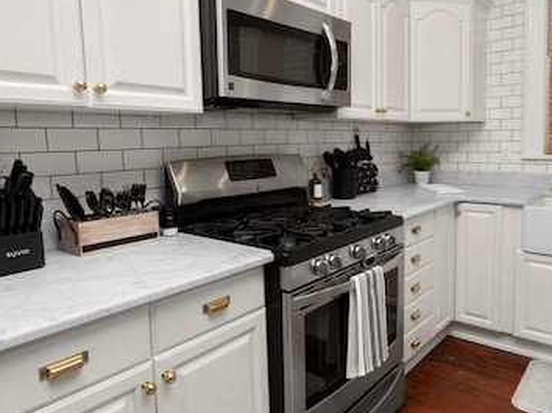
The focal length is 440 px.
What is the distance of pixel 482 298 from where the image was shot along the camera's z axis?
101 inches

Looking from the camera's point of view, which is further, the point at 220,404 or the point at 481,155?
the point at 481,155

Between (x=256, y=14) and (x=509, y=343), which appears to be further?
(x=509, y=343)

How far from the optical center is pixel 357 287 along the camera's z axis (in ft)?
5.52

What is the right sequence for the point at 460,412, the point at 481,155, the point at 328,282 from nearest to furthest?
the point at 328,282 → the point at 460,412 → the point at 481,155

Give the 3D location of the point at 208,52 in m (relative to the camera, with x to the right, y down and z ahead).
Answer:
(-0.23, -0.57, 1.68)

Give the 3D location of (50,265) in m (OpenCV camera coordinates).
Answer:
(-0.66, 0.17, 1.50)

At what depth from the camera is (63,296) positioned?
47.7 inches

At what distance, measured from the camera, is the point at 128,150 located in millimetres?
1890

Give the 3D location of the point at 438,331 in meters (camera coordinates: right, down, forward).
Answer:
(0.99, 0.75, 2.58)

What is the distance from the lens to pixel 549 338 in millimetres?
2313

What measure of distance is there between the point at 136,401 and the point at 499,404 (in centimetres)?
172

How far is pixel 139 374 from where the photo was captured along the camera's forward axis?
1.24m

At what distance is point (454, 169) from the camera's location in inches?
126

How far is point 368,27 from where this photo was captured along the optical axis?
95.4 inches

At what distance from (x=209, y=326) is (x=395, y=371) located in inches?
43.4

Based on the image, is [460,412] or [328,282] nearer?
[328,282]

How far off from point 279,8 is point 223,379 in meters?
1.40

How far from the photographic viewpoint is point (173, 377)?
1.29 meters

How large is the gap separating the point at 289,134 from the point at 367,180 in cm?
66

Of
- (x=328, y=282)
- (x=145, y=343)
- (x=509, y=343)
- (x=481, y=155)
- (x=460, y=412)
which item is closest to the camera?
(x=145, y=343)

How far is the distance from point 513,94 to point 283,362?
247 centimetres

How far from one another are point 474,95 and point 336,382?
7.03 ft
